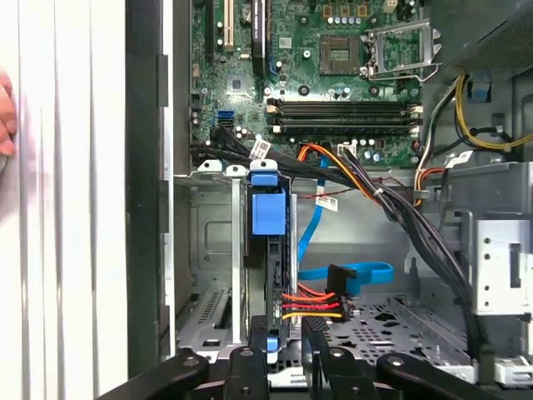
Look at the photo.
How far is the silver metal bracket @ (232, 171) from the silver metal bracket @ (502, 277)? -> Straight-line distance, the silver metal bracket @ (232, 171) to the silver metal bracket @ (502, 277): 185mm.
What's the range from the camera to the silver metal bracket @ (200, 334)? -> Measured from the camera, the silver metal bracket @ (200, 334) is 236mm away.
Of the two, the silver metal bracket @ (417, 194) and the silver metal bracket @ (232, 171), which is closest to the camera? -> Of the silver metal bracket @ (417, 194) and the silver metal bracket @ (232, 171), the shallower in depth is the silver metal bracket @ (232, 171).
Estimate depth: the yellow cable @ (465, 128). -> The camera depth at the yellow cable @ (465, 128) is 323mm.
